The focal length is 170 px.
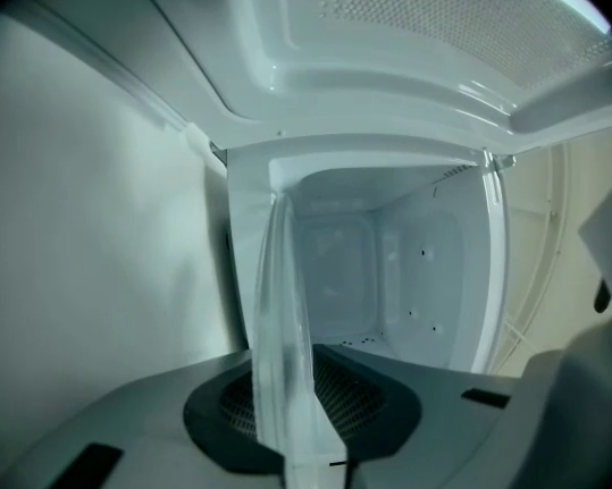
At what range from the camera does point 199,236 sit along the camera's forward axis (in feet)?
0.323

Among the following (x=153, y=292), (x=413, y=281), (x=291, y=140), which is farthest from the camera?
(x=413, y=281)

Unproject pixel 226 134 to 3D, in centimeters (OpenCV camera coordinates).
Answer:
(-3.8, -5.5, 7.3)

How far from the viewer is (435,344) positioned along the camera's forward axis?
0.610 ft

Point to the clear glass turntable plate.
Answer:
(275, 343)

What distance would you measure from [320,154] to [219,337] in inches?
5.42

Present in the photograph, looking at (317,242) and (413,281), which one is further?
(317,242)

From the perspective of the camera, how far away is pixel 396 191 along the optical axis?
0.214 metres

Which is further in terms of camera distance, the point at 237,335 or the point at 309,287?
the point at 309,287

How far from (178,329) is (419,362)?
0.311 meters

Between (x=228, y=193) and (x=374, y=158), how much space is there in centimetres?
9.8

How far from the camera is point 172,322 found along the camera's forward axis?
0.064 metres

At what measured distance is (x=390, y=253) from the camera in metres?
0.320

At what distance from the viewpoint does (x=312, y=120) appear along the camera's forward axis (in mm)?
74

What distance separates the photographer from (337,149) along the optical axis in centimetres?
9.9

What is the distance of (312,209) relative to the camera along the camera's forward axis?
0.313m

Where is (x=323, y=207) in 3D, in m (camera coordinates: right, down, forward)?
(0.031, -0.068, 0.308)

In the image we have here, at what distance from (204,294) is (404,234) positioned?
296mm
